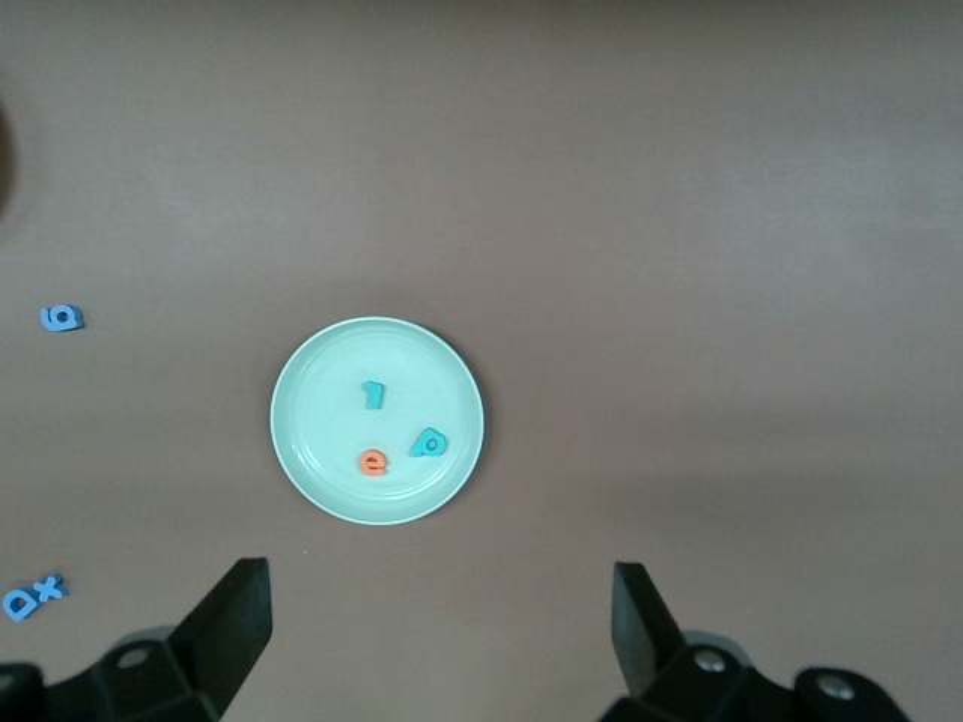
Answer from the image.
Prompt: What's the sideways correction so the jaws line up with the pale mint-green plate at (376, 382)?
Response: left: 8.8 cm

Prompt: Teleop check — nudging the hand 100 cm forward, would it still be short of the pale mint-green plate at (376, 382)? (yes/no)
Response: no

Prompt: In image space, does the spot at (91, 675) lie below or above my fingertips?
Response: below

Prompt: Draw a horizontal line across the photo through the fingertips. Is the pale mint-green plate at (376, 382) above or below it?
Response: above

